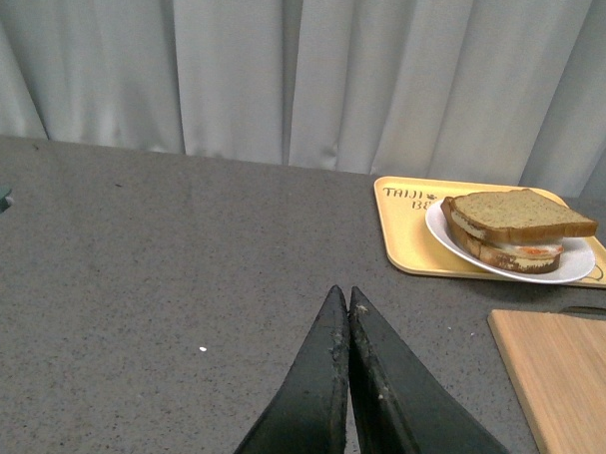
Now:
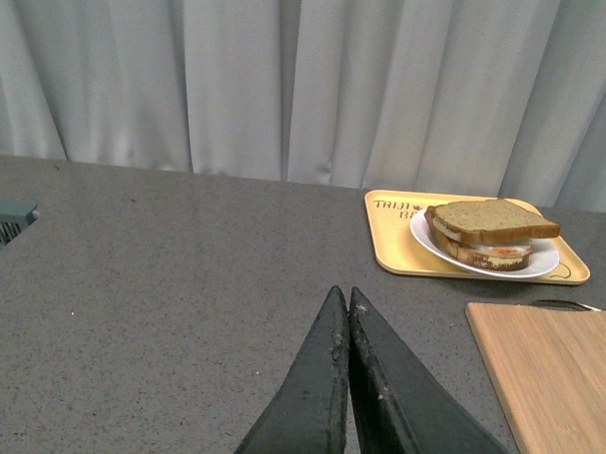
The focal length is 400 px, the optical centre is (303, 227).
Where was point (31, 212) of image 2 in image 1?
[4, 197]
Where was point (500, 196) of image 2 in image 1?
[522, 184]
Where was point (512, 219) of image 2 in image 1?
[542, 214]
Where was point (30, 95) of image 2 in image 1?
[3, 65]
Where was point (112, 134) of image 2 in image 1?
[96, 111]
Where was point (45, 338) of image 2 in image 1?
[10, 348]
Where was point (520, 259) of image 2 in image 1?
[551, 261]
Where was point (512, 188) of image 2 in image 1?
[535, 175]
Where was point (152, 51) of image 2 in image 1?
[138, 17]
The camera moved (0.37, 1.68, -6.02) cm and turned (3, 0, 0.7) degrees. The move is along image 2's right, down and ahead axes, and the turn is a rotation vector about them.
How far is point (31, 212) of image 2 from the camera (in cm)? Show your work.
Same point in image 1: (4, 197)
Lens distortion: small
Without the rotation = (4, 197) rotated by (-3, 0, -0.7) degrees = (4, 222)
Parallax in x = 4 - 31 = -27 px
Pixels from centre = 4 - 303 = -299 px
Depth = (focal length * move right - pixels from centre * move ahead) / parallax = (400 * 0.37 - (-299) * (-6.02)) / (-27) = (148 - 1799.98) / (-27) = -1651.98 / (-27) = 61.2 cm
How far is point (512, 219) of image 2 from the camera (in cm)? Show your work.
Same point in image 1: (542, 214)
Lens distortion: small
Without the rotation = (542, 214) rotated by (-3, 0, -0.7) degrees = (542, 232)
Parallax in x = 542 - 512 = 30 px
Pixels from centre = 542 - 303 = 239 px
Depth = (focal length * move right - pixels from centre * move ahead) / parallax = (400 * 0.37 - 239 * (-6.02)) / 30 = (148 - (-1438.78)) / 30 = 1586.78 / 30 = 52.9 cm
